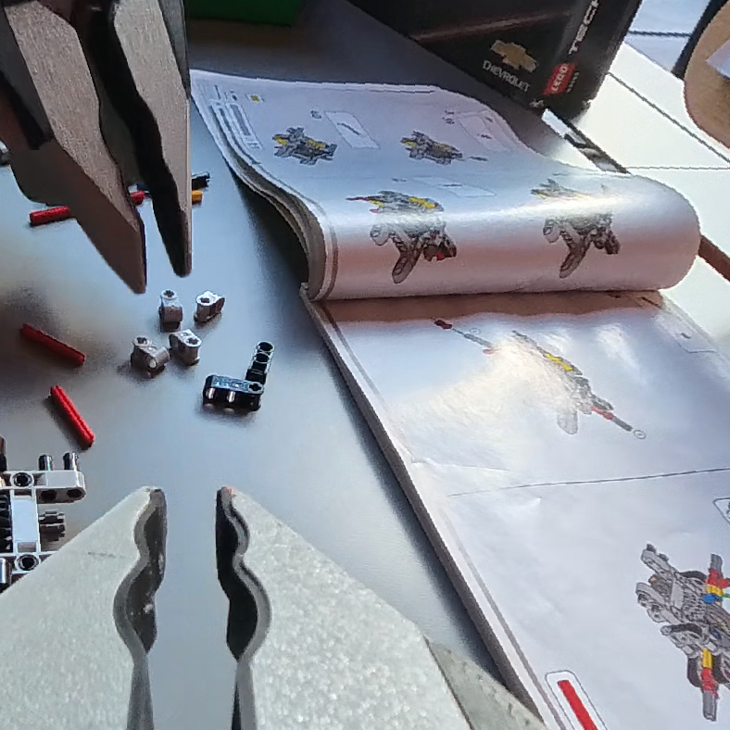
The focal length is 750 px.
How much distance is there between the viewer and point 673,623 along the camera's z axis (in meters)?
0.26

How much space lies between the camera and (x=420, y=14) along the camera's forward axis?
2.295ft

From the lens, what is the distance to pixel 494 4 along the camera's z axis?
2.130 ft

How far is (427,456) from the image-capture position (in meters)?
0.30

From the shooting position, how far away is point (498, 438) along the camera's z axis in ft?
1.03

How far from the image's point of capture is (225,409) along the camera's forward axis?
0.29 meters

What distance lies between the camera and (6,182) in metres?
0.39

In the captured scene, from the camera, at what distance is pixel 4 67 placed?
0.27 m

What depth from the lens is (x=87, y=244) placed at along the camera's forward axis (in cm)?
36.3
